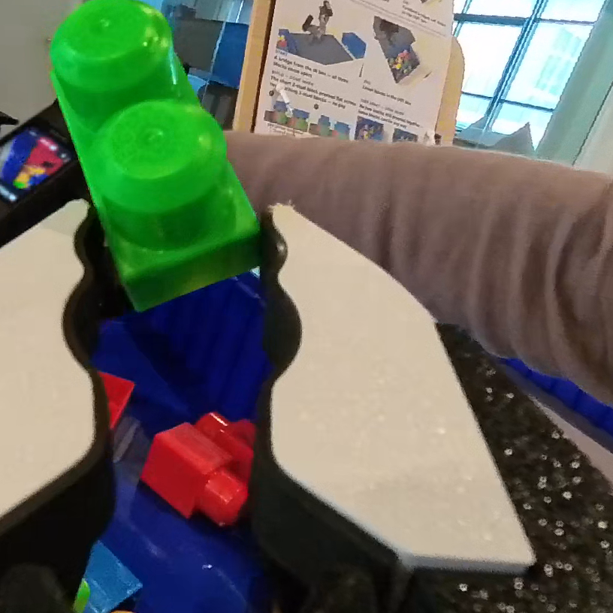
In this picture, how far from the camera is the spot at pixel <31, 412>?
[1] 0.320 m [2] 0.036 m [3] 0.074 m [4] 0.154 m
[3] 0.074 m
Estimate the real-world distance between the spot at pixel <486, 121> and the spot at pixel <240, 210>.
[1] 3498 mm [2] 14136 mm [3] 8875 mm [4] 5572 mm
[4] 5572 mm
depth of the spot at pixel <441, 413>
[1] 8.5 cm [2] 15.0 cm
[1] 8.5 cm
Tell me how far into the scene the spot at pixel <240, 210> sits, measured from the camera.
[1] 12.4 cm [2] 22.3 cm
[1] 12.4 cm
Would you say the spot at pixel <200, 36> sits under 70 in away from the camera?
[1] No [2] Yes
[1] No
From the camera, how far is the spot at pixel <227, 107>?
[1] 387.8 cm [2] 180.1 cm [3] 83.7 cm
[1] 387.8 cm
